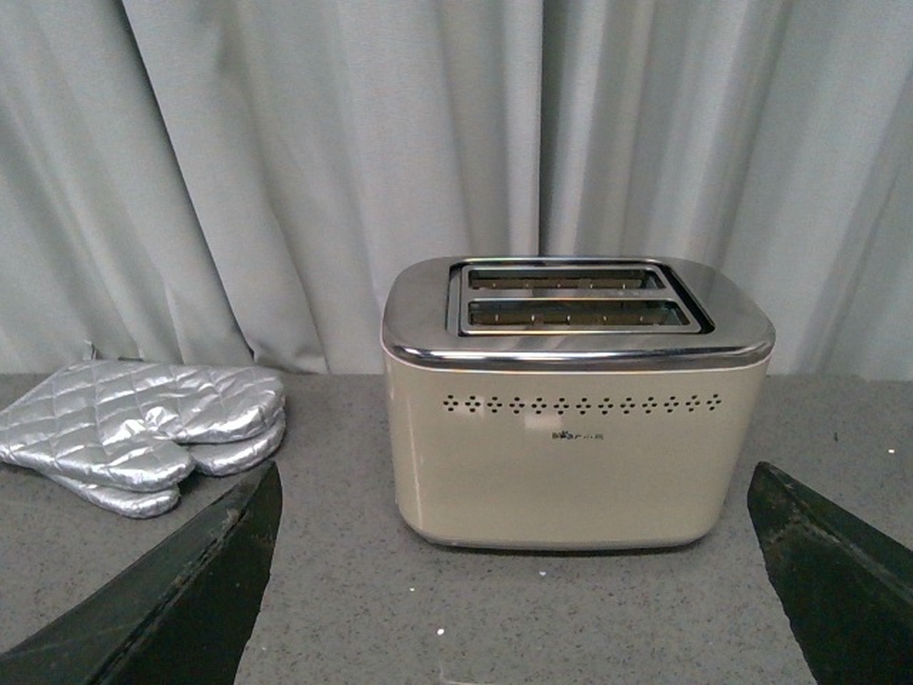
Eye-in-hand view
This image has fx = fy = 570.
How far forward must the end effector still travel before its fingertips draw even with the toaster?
20.2cm
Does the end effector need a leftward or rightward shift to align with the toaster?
right
